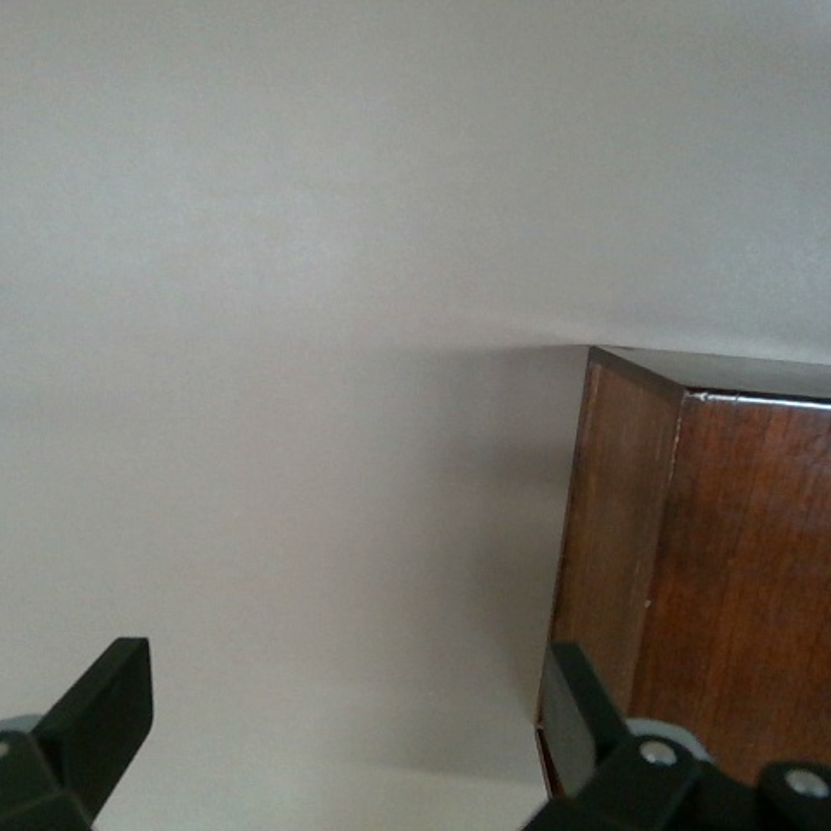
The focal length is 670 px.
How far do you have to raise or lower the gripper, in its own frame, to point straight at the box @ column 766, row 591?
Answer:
Go 3.9 centimeters down.
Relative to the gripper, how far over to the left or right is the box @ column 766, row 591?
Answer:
Just about 20.2 centimeters to the right.
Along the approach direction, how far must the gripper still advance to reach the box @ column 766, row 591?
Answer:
17.4 centimeters ahead.
